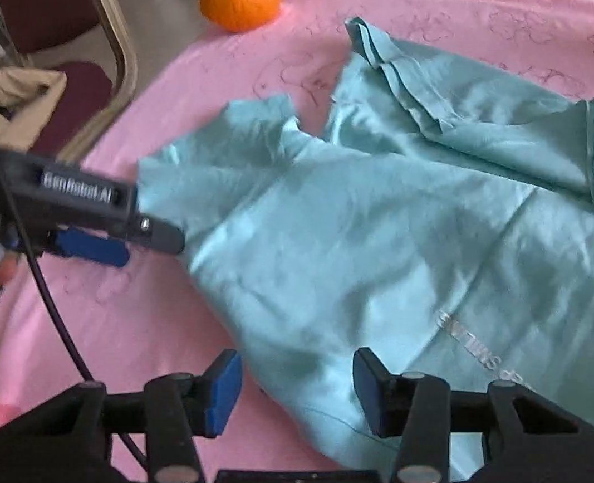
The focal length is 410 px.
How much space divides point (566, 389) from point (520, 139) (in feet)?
0.488

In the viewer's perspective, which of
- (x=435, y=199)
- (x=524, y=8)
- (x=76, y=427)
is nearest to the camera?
(x=76, y=427)

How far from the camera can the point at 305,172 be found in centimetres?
24.4

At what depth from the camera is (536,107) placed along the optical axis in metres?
0.236

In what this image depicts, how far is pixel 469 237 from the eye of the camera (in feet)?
0.634

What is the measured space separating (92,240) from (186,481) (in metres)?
0.222

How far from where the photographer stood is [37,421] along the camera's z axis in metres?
0.065

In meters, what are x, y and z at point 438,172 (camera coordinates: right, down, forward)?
(0.076, -0.038, 0.213)

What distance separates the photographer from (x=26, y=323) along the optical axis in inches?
10.98

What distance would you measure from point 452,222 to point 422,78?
143mm

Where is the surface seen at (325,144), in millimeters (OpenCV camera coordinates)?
(18, -62, 260)

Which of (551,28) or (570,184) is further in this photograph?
(551,28)

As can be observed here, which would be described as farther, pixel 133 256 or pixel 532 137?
pixel 133 256

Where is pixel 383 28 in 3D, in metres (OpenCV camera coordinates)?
(0.082, -0.206, 0.356)

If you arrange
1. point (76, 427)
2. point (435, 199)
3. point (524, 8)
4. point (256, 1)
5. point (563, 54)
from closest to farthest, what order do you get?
1. point (76, 427)
2. point (435, 199)
3. point (563, 54)
4. point (524, 8)
5. point (256, 1)

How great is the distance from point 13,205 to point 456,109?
265 millimetres

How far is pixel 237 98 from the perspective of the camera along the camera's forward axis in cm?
35.3

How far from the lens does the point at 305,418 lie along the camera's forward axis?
0.551 ft

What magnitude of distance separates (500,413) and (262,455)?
0.134 metres

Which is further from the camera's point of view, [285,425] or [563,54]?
[563,54]

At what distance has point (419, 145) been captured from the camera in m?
0.249

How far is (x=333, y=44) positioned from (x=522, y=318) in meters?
0.301

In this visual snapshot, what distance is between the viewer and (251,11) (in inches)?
15.90
